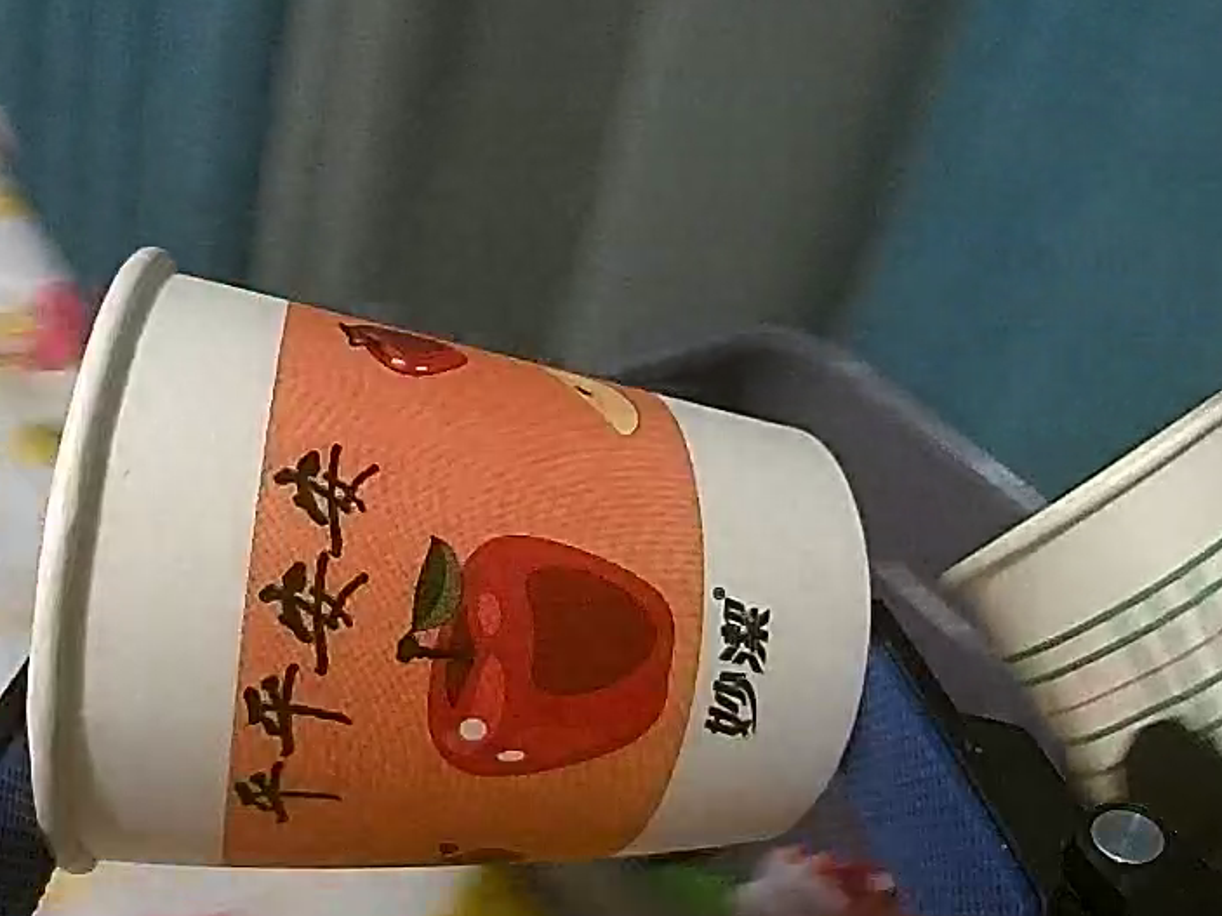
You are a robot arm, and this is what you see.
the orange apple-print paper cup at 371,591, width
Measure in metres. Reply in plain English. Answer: Just about 0.05 m.
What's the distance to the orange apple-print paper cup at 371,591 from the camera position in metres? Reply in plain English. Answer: Close to 0.09 m.
